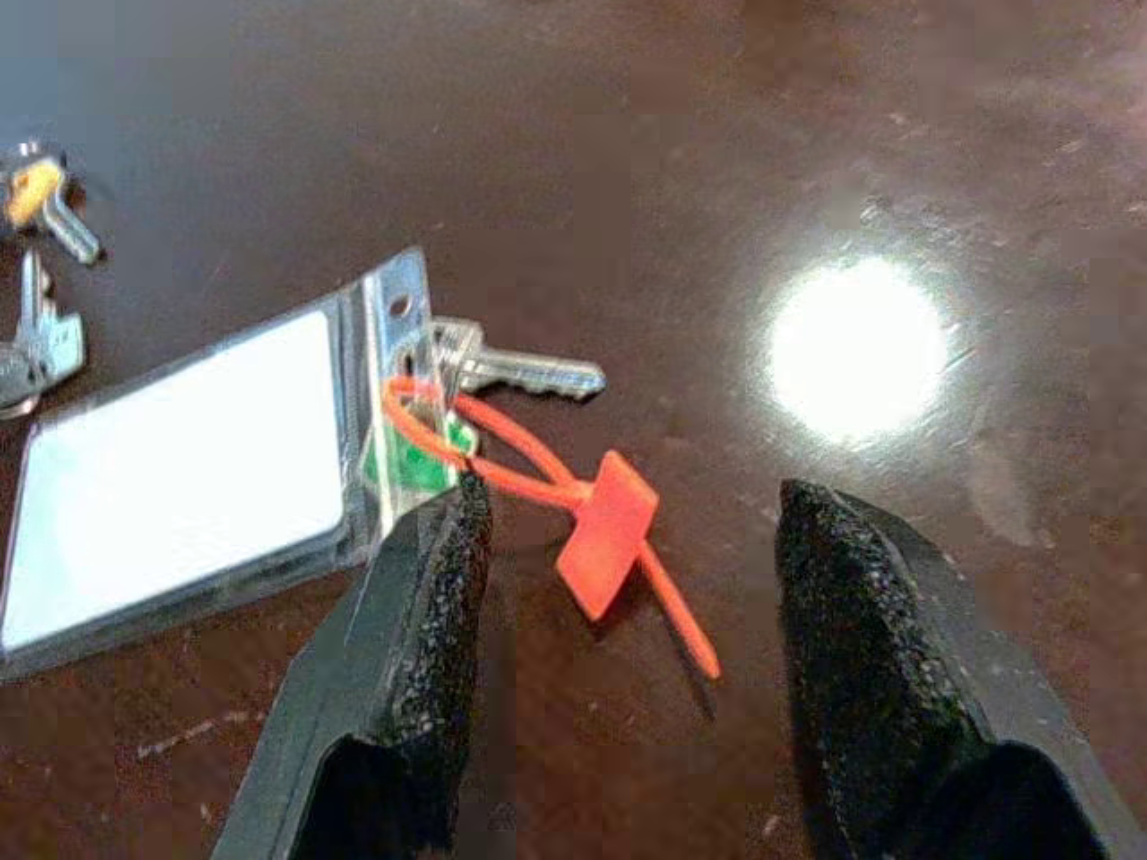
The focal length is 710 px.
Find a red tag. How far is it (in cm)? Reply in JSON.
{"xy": [615, 518], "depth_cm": 11.6}
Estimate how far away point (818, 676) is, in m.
0.092
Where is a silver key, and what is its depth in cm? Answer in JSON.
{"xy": [472, 366], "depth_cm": 14.7}
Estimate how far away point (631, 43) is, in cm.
18.3
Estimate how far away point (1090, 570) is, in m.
0.107
